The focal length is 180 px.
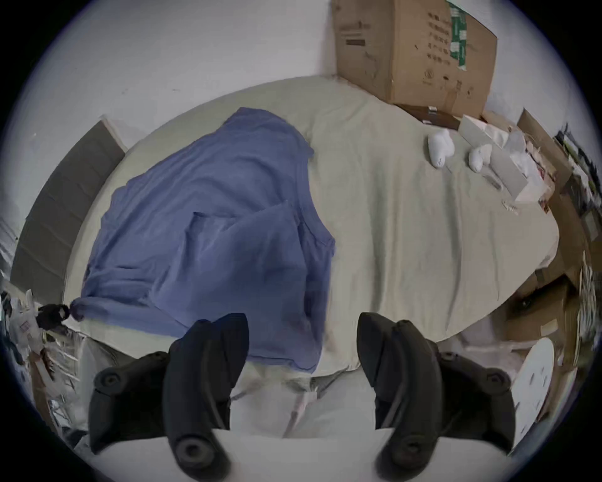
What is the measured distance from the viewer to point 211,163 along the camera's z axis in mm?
306

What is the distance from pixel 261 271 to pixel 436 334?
0.677 ft

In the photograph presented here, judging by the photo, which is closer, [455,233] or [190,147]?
[455,233]

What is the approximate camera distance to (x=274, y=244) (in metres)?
0.189

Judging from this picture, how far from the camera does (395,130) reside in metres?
0.319

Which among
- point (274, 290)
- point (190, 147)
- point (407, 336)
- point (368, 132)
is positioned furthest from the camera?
point (190, 147)

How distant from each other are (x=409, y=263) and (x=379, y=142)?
0.823 ft

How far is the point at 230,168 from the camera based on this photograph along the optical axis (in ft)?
0.929

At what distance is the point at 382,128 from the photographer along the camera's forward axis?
32.4 cm

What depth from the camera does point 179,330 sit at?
0.182 metres

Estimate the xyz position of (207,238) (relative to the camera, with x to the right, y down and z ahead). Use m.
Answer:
(-0.133, -0.004, 0.232)

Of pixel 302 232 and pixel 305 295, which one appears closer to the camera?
pixel 305 295

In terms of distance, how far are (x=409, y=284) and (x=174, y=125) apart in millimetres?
1061

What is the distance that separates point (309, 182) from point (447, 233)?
0.214 meters

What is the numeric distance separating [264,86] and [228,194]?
2.680 feet

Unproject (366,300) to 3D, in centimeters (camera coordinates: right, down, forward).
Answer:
(6.7, 6.0, 16.8)

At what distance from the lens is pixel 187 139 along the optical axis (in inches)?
17.34

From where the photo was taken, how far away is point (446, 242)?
18.5 cm

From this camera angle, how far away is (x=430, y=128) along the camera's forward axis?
32.9 centimetres

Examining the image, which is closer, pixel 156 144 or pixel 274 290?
pixel 274 290

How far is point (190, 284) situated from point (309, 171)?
23.5 cm

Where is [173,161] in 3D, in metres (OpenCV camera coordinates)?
(-0.328, -0.206, 0.353)

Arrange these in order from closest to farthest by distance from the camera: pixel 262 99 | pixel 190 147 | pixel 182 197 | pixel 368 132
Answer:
pixel 182 197, pixel 368 132, pixel 190 147, pixel 262 99
